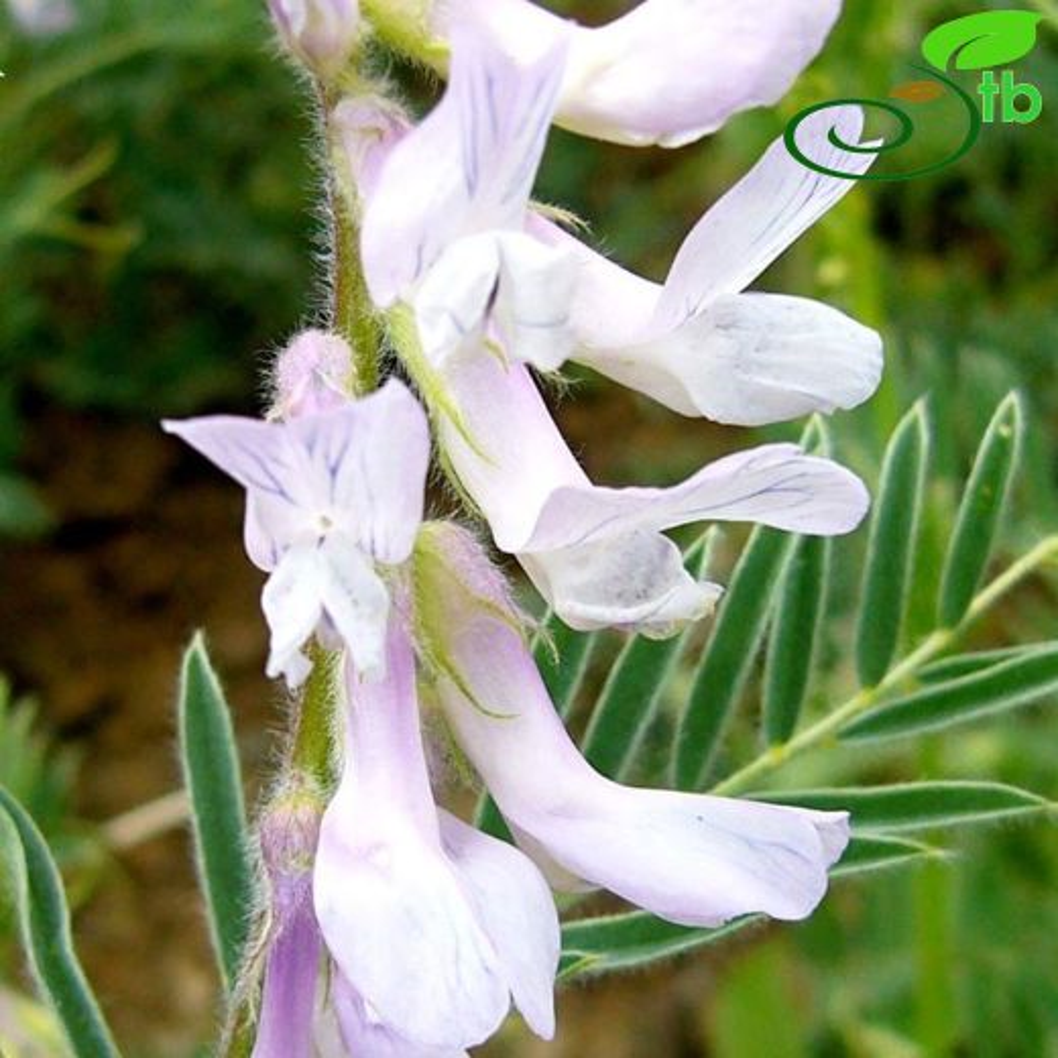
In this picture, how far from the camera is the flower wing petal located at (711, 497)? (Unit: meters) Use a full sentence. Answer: The range from the camera to the flower wing petal located at (711, 497) is 0.117 meters.
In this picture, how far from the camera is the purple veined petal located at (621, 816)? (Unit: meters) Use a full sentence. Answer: The range from the camera to the purple veined petal located at (621, 816) is 0.122 meters.
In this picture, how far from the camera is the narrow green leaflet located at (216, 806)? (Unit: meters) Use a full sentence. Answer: The range from the camera to the narrow green leaflet located at (216, 806) is 0.150 meters.
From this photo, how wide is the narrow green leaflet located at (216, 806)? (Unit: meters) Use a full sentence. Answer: A grasp on the narrow green leaflet located at (216, 806) requires a jaw opening of about 0.002 meters.
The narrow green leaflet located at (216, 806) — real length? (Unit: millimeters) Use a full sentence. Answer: Measured end to end, the narrow green leaflet located at (216, 806) is approximately 16 millimeters.
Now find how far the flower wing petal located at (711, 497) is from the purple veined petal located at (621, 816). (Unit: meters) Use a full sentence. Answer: From the purple veined petal located at (621, 816) to the flower wing petal located at (711, 497) it is 0.014 meters.
